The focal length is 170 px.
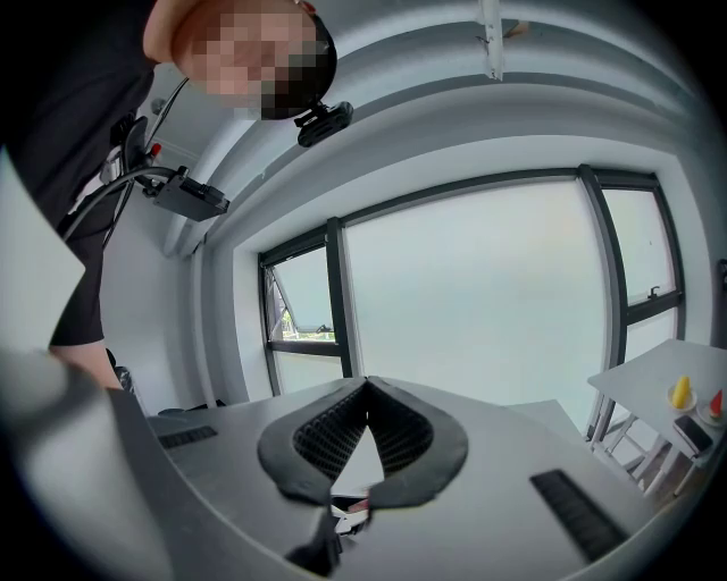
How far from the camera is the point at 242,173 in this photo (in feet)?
2.301

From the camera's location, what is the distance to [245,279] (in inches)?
51.36

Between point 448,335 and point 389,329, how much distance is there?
0.336 m

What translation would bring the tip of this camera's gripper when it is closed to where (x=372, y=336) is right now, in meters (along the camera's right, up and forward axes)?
(0.045, -0.239, 0.939)

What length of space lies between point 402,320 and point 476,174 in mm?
894

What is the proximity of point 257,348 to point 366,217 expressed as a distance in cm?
137.5

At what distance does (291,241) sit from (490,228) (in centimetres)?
134.4

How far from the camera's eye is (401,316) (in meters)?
0.968

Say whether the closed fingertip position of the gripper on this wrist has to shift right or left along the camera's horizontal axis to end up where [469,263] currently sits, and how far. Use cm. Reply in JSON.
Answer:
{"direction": "right", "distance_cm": 54.8}

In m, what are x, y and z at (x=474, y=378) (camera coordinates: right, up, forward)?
(0.588, -0.483, 0.783)

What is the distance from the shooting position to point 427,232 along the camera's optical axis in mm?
907

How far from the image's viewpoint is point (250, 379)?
1179 mm

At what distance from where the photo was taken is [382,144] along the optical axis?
0.659 m

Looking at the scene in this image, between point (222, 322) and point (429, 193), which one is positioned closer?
point (429, 193)

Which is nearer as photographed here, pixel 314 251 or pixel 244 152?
pixel 244 152

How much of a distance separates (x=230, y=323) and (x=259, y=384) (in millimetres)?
578

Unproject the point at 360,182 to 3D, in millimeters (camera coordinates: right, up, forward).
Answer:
(-25, 518, 747)

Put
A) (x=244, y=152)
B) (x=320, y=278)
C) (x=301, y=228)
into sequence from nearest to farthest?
(x=244, y=152) → (x=301, y=228) → (x=320, y=278)

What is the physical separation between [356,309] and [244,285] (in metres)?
1.004

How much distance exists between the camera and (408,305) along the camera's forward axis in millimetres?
951

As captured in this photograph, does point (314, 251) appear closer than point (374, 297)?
No

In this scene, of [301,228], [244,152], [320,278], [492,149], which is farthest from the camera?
[320,278]

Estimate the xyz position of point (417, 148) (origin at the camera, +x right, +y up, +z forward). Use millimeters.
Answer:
(219, 602, 592)

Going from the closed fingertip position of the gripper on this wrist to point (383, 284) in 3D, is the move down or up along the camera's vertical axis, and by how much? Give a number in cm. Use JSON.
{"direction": "up", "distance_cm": 8.5}

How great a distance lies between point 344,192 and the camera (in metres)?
0.810

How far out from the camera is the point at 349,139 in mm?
699

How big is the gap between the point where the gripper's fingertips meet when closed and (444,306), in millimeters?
873
